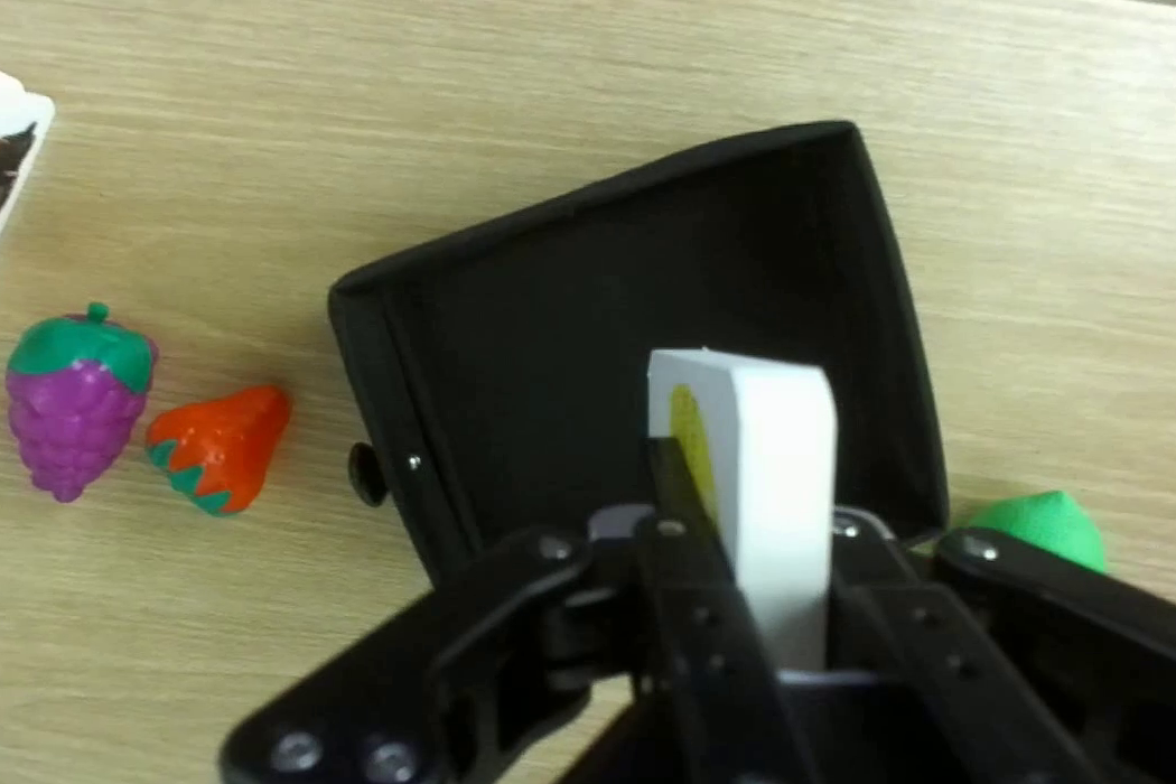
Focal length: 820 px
1. quick one: does the black tray at pixel (722,250) move right or left to get to the toy purple fruit at pixel (80,362)?
a: right
b: left
b
2. For grasp planning: is the width of the toy purple fruit at pixel (80,362) less than 2.1 cm?
a: Yes
b: No
b
